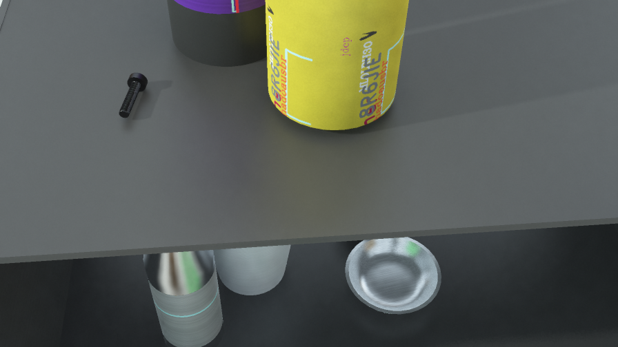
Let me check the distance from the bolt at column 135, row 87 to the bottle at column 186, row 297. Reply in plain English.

From the bolt at column 135, row 87 to the bottle at column 186, row 297 it is 15.8 cm.

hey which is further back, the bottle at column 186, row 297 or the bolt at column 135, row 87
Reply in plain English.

Of the bottle at column 186, row 297 and the bolt at column 135, row 87, the more distant from the viewpoint is the bottle.

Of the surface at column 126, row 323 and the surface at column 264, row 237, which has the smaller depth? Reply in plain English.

In this photo, of the surface at column 126, row 323 and the surface at column 264, row 237, the one closer to the camera is the surface at column 264, row 237.

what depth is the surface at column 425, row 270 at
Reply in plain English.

The depth of the surface at column 425, row 270 is 60.5 cm.

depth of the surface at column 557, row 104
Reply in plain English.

In camera coordinates, the surface at column 557, row 104 has a depth of 42.7 cm.

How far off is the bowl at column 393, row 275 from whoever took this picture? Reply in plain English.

The depth of the bowl at column 393, row 275 is 60.7 cm.

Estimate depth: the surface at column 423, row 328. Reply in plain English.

The distance from the camera to the surface at column 423, row 328 is 57.7 cm.

